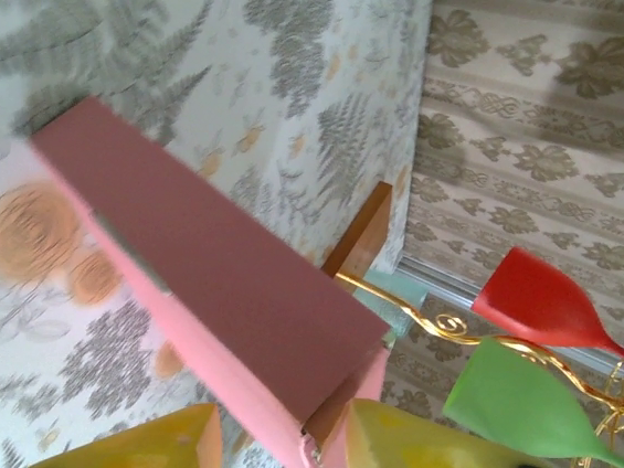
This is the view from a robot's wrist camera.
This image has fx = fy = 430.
Query: Camera-to-pink paper box at (284, 344) range? No need to be exact. Tell me briefly.
Result: It's about 4 inches away.
Query: hand lined up w/ the pink paper box at (284, 344) to within 1.2 inches? (Y/N)
Result: Y
